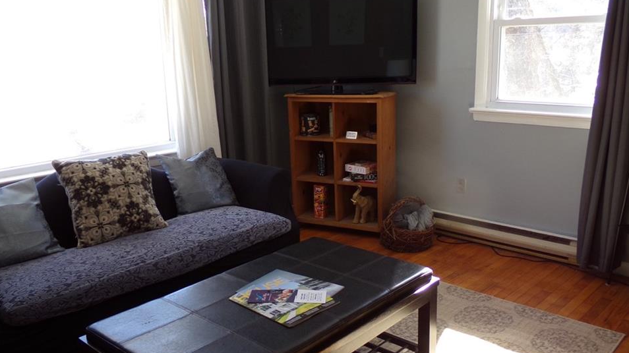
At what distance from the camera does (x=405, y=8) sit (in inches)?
143

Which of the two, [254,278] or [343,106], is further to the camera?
[343,106]

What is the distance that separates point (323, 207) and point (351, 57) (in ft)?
3.58

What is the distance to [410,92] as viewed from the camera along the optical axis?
3945 mm

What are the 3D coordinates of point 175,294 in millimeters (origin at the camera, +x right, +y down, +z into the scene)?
(-516, 440, 2058)

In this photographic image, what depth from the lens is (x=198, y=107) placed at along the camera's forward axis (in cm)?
369

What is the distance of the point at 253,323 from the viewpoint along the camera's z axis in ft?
5.96

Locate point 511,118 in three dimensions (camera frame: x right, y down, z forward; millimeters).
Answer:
(1227, -363, 3473)

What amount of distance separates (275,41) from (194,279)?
1.95 metres

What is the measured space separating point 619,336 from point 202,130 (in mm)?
2657

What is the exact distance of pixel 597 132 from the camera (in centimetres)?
298

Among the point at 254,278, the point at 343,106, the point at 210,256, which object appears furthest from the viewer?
the point at 343,106

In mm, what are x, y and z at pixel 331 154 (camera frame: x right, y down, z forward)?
(134, -170, 4284)

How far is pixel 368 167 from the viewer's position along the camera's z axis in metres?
3.85

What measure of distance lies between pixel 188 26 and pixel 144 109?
2.00 feet

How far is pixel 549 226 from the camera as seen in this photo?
3.45m

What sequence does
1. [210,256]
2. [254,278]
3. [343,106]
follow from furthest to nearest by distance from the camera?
[343,106], [210,256], [254,278]

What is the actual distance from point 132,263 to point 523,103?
2494 millimetres

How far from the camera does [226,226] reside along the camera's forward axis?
2889 millimetres

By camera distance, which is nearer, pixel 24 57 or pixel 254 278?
pixel 254 278

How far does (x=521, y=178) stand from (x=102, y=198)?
8.16ft

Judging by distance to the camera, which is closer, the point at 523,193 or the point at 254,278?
the point at 254,278

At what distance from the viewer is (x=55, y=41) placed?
3.19 meters
